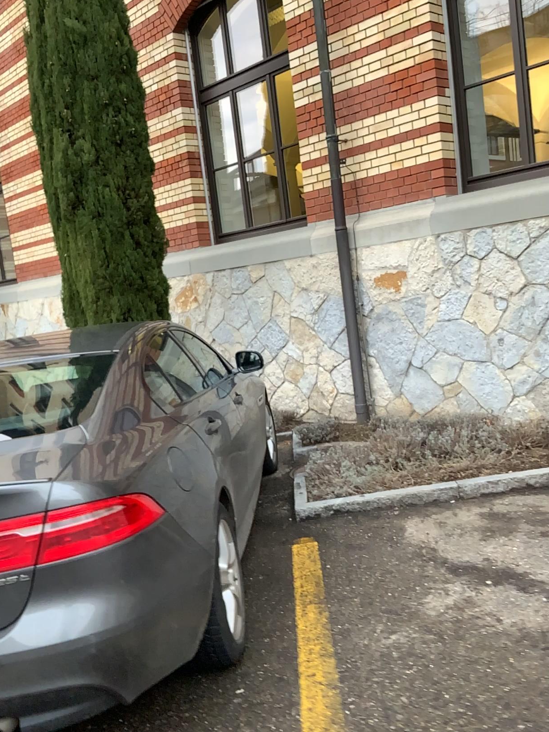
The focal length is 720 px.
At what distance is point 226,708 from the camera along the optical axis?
8.27 ft

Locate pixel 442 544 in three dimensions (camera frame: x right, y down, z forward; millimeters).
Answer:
(858, 914, 3684)

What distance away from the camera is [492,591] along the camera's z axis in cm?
309

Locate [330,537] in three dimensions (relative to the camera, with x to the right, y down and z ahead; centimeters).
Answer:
(32, 97, 407)

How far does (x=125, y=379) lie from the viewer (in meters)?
2.84

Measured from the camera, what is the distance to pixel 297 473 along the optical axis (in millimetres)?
4799

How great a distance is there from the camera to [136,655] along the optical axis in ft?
7.21

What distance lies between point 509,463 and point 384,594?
1805 millimetres

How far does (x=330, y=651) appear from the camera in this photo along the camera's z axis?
2.79 metres

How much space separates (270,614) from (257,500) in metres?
1.64

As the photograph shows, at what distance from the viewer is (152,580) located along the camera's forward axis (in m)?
2.22

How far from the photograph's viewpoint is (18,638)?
2029mm

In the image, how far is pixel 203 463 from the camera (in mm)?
2740

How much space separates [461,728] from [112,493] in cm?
132

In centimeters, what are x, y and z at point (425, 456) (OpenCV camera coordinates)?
(100, 61, 478)
